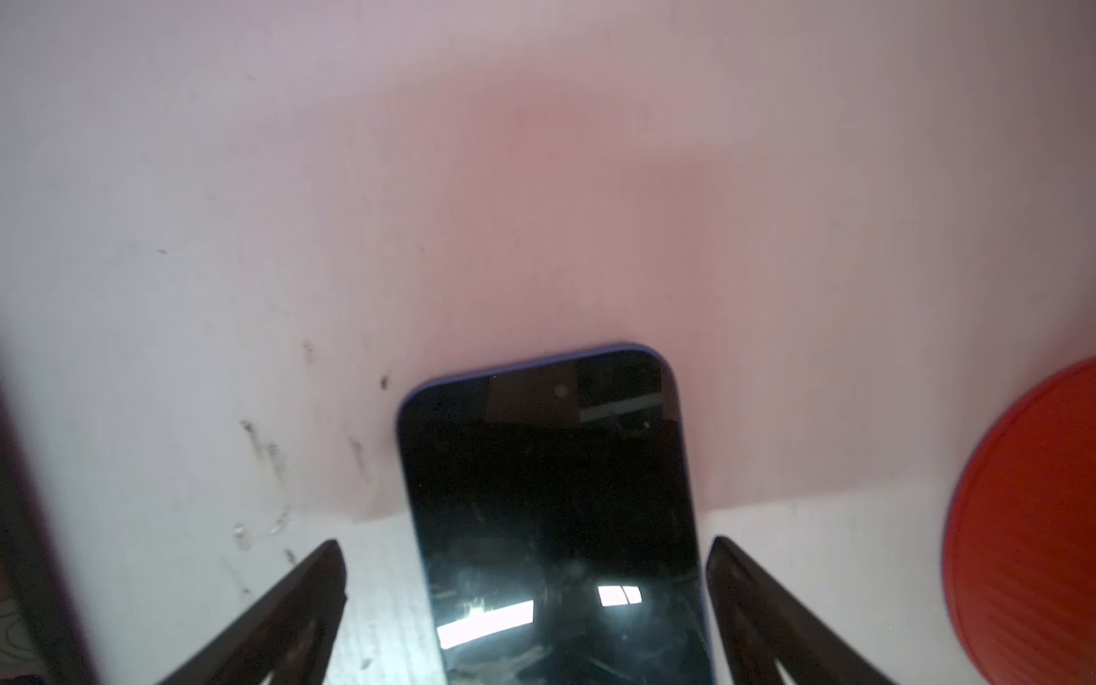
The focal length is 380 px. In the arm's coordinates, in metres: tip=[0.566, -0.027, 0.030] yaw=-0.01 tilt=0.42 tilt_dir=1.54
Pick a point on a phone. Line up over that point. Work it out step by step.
Phone: pixel (542, 452)
Going straight down, the gripper lands at: (530, 533)
Offset right in the picture ≈ 0.003 m
Offset up in the picture ≈ 0.022 m
Picture right, in the arm's axes = (cos(yaw), sin(yaw)) = (cos(-0.01), sin(-0.01)) = (1.000, -0.010)
Picture up, in the arm's axes = (-sin(yaw), cos(yaw)) = (0.010, 1.000)
Move = offset right * picture right + offset up * picture up = 0.003 * (1.000, -0.010) + 0.022 * (0.010, 1.000) = (0.003, 0.022) m
New position = tip + move = (0.566, -0.027) + (0.003, 0.022) = (0.569, -0.005) m
Length of the move = sqrt(0.003^2 + 0.022^2) = 0.022 m
Lined up to begin with (within 0.02 m)? 0.022 >= 0.02, so no
